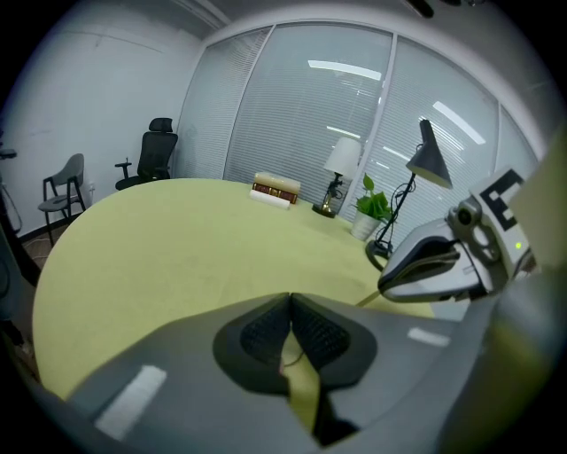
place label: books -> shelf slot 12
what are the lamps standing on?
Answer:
the yellow-green table
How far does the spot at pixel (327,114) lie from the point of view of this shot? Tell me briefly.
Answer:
Close to 72.9 centimetres.
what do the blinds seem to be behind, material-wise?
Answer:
They seem to be behind large panes of glass.
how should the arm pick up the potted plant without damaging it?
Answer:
grip the pot, not the leaves
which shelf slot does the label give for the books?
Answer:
slot 12
